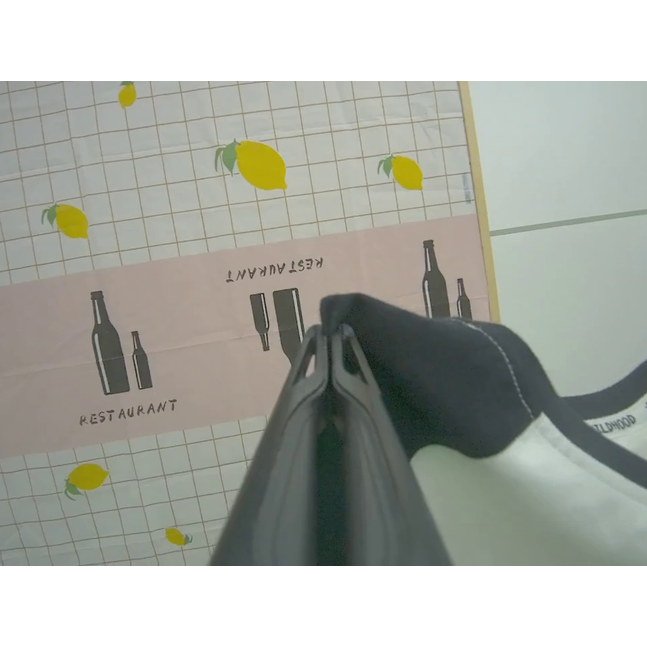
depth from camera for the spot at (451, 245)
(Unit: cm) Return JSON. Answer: {"result_cm": 60.9}
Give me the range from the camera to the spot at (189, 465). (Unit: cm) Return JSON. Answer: {"result_cm": 59.4}
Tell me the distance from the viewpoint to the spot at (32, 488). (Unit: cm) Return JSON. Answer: {"result_cm": 57.0}
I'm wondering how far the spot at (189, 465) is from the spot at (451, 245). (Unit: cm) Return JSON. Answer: {"result_cm": 62.3}
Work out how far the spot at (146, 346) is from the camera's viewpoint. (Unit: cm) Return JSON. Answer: {"result_cm": 57.0}
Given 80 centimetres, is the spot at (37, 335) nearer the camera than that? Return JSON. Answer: {"result": true}
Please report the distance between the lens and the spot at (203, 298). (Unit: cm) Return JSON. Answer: {"result_cm": 57.3}
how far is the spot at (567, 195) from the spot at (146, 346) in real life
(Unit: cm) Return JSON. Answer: {"result_cm": 101.2}
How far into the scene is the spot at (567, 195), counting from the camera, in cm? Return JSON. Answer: {"result_cm": 80.7}
